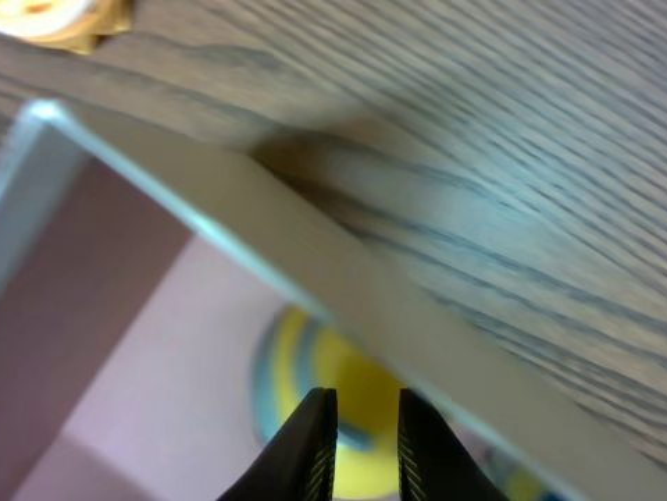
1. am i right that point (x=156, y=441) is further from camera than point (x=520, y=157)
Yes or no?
yes
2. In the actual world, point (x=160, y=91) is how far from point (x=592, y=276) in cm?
16.5cm
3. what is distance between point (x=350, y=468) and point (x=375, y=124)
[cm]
12.4cm
